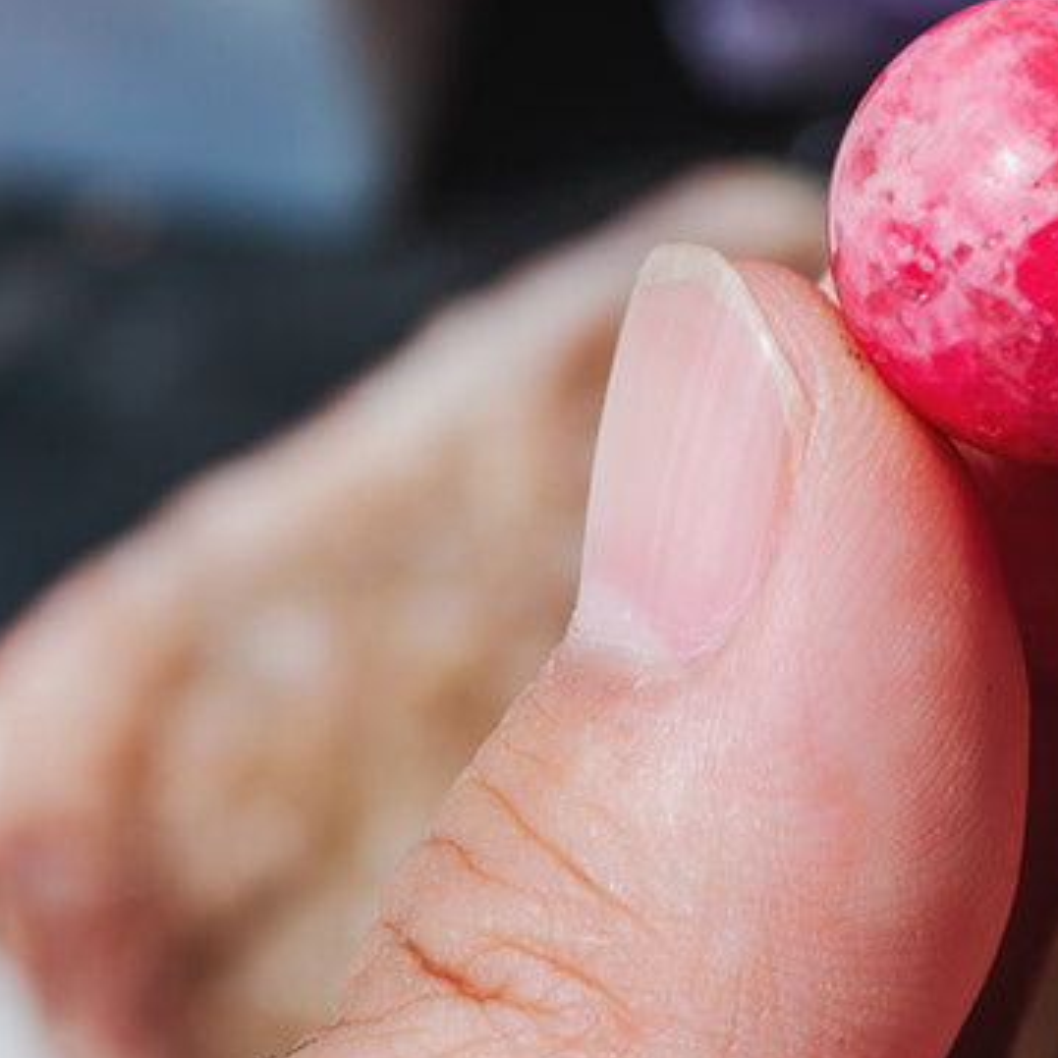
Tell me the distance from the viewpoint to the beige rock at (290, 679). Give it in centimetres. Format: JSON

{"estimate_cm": 24.3}

